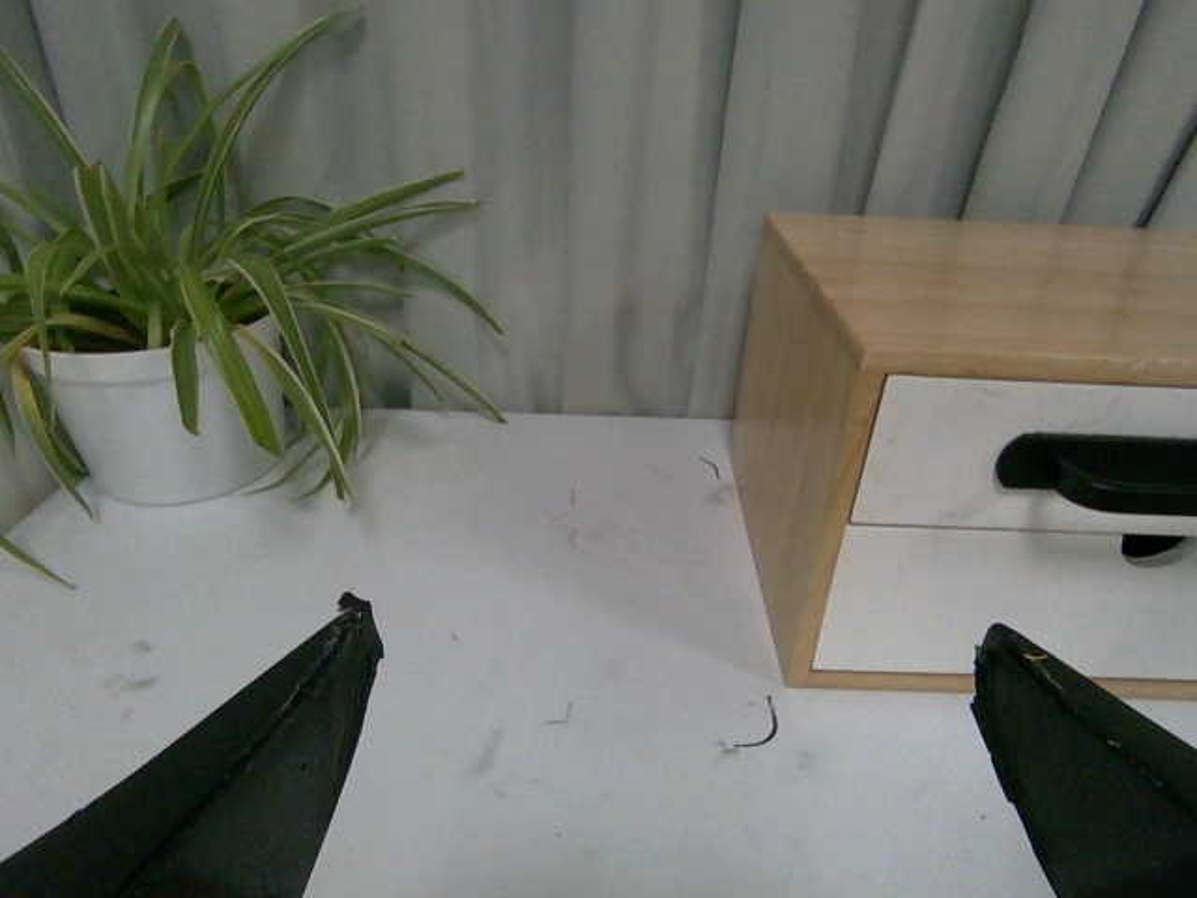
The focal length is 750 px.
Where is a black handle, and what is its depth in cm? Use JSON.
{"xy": [1132, 476], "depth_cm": 32.6}
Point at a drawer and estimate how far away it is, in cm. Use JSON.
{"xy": [941, 431], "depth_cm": 33.3}
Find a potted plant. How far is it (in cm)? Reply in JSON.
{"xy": [146, 270], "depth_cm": 51.0}
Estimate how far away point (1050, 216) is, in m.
0.564
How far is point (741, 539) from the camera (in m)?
0.546
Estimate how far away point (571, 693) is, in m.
0.419
